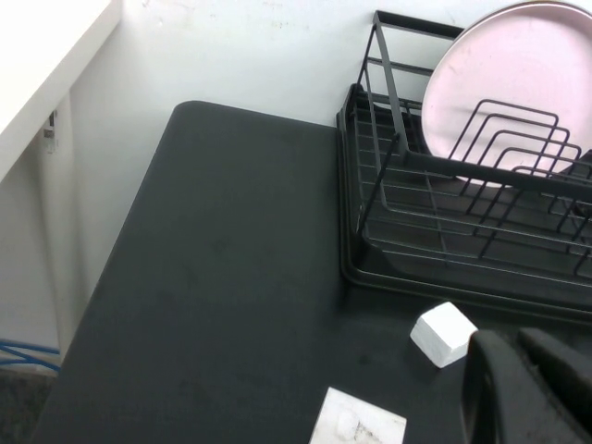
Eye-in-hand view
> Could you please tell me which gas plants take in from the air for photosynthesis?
Carbon dioxide
> Need to know if the surface at column 443, row 98 is further from the camera than the white cube located at column 444, row 333.
yes
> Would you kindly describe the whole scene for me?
A black tabletop stands near a white wall, with a black wire dish rack on its right side holding a round pink plate. Two white, block-like objects sit in front of the rack, and part of a dark gripper shows at the lower right. A white surface edge and some blue cables are visible on the left.
> Need depth of the pink plate located at column 504, row 92 from the camera. In centimeters, please.
61.3 centimeters
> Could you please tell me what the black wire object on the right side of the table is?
A dish rack
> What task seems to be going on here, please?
Possibly loading or unloading dishes
